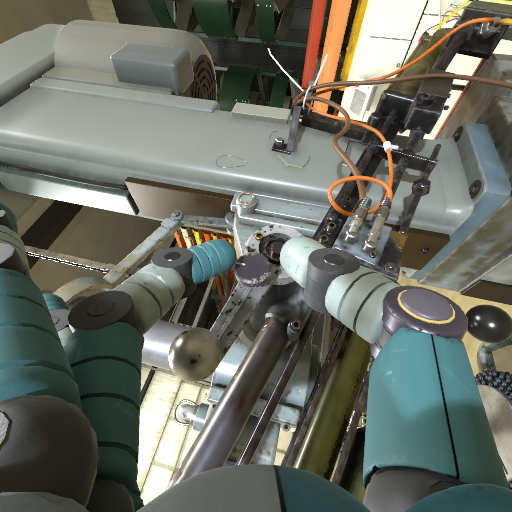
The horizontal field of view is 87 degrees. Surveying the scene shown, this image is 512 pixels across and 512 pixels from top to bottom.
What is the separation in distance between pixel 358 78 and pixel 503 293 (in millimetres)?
1980

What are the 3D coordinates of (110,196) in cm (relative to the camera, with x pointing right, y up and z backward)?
(-35.1, 14.4, -64.7)

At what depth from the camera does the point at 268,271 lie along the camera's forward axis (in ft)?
0.68

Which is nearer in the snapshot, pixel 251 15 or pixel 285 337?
pixel 285 337

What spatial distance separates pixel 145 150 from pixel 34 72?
1.638ft

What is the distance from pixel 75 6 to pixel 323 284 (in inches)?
305.33

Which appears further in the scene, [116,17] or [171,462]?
[171,462]

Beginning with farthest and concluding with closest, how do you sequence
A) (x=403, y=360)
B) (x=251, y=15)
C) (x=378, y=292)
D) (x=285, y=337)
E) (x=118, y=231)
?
(x=118, y=231) > (x=251, y=15) > (x=285, y=337) > (x=378, y=292) > (x=403, y=360)

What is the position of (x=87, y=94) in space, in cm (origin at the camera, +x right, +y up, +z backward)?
(-44.7, 42.9, -71.2)

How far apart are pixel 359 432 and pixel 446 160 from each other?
57.4cm

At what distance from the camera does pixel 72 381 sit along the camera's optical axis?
67mm

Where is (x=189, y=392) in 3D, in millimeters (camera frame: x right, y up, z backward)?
(-1798, -3690, -7253)

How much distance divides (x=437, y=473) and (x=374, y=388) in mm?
33

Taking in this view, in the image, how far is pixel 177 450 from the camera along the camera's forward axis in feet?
21.47

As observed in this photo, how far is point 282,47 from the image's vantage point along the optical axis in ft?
16.90

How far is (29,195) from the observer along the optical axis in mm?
800

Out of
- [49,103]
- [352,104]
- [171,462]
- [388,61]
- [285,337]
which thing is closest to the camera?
[285,337]

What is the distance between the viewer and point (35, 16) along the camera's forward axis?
450.7cm

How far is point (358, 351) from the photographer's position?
26.2 centimetres

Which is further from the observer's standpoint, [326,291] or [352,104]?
[352,104]

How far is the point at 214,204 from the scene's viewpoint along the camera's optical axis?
23.10 inches

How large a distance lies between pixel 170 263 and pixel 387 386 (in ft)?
0.42

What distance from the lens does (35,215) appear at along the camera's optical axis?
17.100 ft
